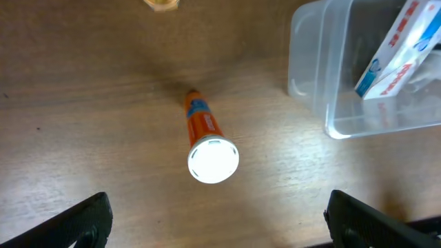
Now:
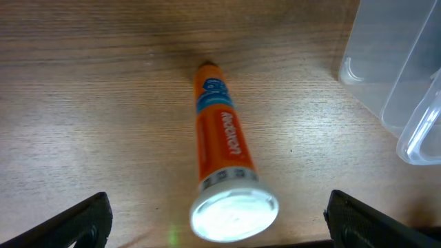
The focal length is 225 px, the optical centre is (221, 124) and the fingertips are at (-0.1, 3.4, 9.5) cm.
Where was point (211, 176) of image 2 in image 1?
[198, 139]
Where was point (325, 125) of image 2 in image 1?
[289, 132]
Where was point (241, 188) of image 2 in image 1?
[214, 139]
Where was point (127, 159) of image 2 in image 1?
[133, 174]
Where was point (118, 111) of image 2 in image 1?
[127, 133]
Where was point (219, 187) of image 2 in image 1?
[201, 140]
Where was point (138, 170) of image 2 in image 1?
[143, 184]
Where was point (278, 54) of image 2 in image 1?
[242, 81]
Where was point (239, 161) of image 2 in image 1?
[214, 132]
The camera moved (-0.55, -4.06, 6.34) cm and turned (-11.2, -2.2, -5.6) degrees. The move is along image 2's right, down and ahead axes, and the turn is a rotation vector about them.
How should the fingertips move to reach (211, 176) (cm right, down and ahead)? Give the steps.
In image 1: (198, 139)
Lens distortion: small
Without the rotation = (198, 139) rotated by (11.2, 2.2, 5.6) degrees = (207, 93)
Disparity in y = 93 - 176 = -83 px
Pixels from centre = 93 - 124 = -31 px
Depth = (focal length * move down - pixels from centre * move ahead) / disparity = (225 * (-4.06) - (-31) * 6.34) / (-83) = (-913.5 - (-196.54)) / (-83) = -716.96 / (-83) = 8.6 cm
Right of the camera = (x - centre x) * depth / focal length = (211 - 221) * 8.6 / 225 = -0.4 cm
Down from the camera = (y - centre y) * depth / focal length = (176 - 124) * 8.6 / 225 = 2.0 cm
From the fingertips = (right, down, depth) - fingertips = (-0.4, 2.0, 8.6) - (-0.1, 3.4, 9.5) = (-0.3, -1.4, -0.9) cm
Between the fingers? maybe
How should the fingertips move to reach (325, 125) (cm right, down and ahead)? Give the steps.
In image 1: (289, 132)
Lens distortion: small
Without the rotation = (289, 132) rotated by (11.2, 2.2, 5.6) degrees = (300, 95)
Disparity in y = 95 - 125 = -30 px
Pixels from centre = 95 - 124 = -29 px
Depth = (focal length * move down - pixels from centre * move ahead) / disparity = (225 * (-4.06) - (-29) * 6.34) / (-30) = (-913.5 - (-183.86)) / (-30) = -729.64 / (-30) = 24.3 cm
Right of the camera ≈ 11.4 cm
Down from the camera ≈ 0.1 cm
From the fingertips = (right, down, depth) - fingertips = (11.4, 0.1, 24.3) - (-0.1, 3.4, 9.5) = (11.5, -3.3, 14.8) cm
Between the fingers? no
